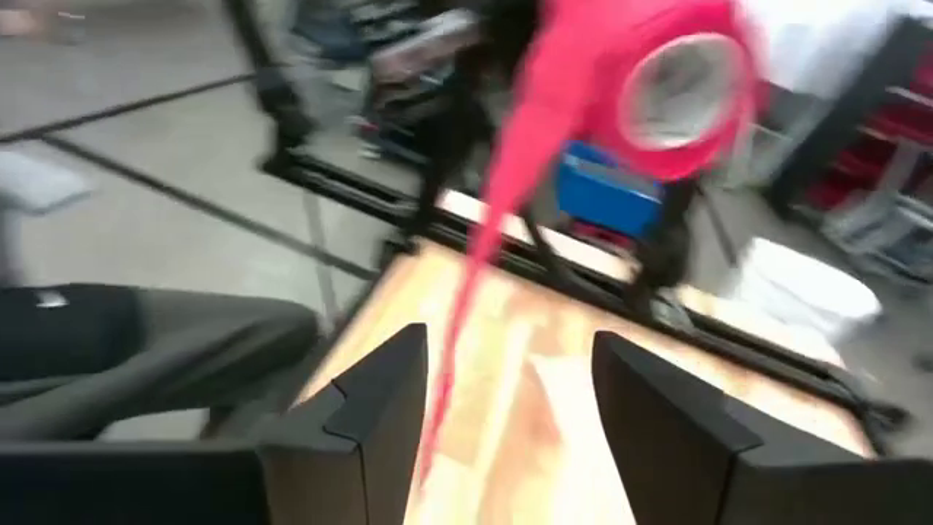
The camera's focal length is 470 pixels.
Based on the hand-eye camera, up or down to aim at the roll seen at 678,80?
Up.
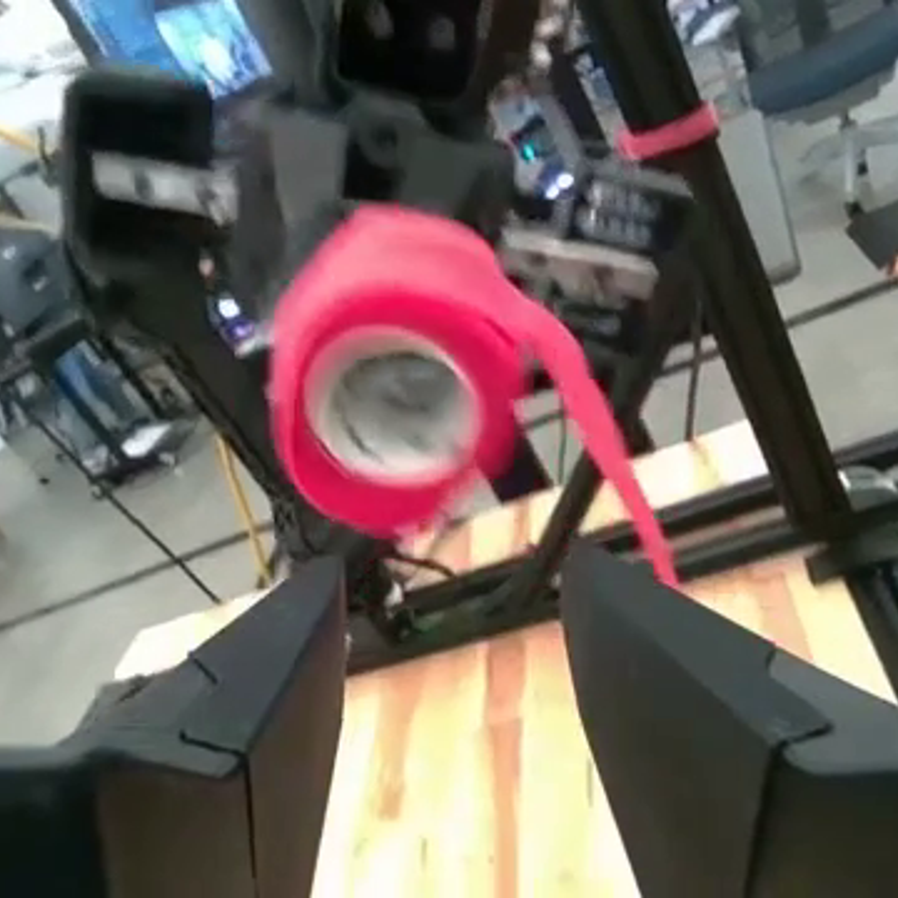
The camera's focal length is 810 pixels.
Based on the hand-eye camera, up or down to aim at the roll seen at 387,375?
Up.
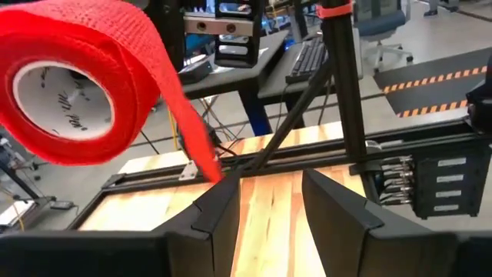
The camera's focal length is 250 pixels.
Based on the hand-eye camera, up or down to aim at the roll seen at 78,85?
Up.
